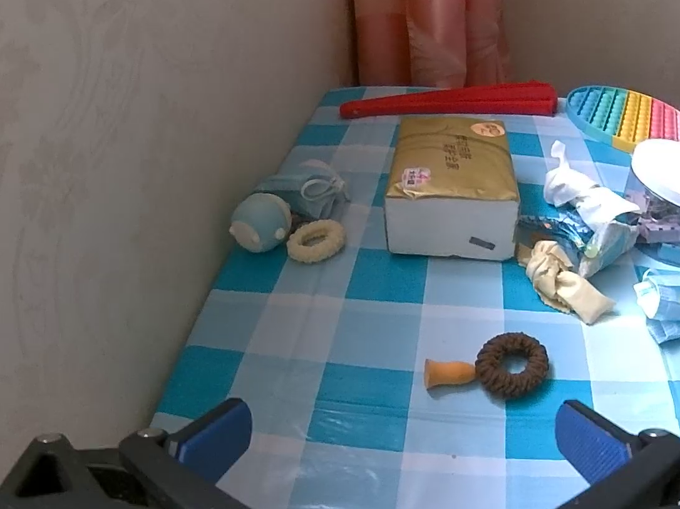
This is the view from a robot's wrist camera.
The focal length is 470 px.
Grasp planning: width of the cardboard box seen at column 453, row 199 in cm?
9.6
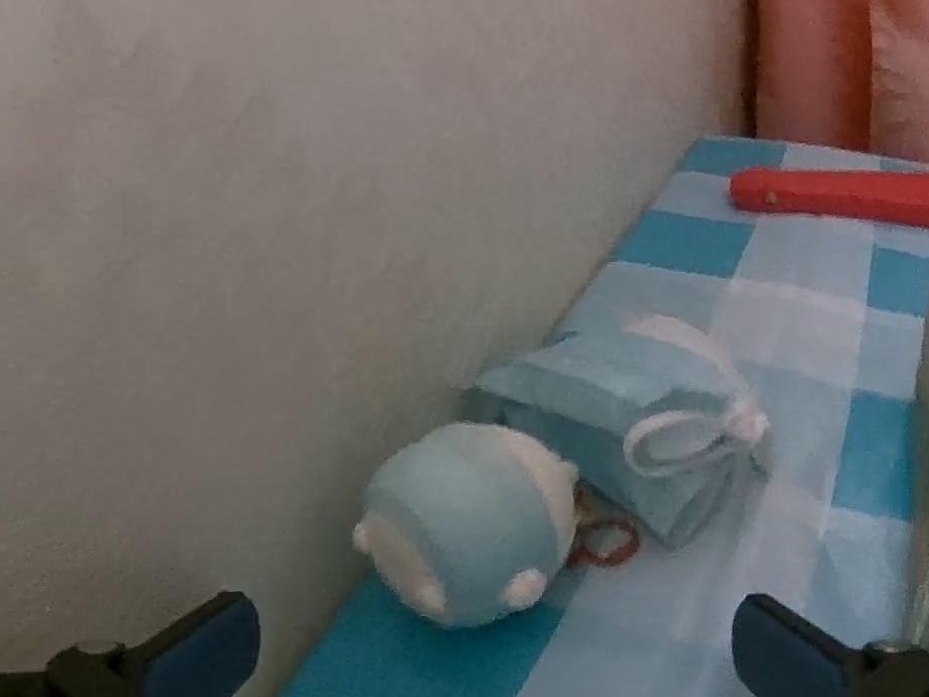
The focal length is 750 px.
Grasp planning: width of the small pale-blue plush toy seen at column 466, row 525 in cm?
4.6
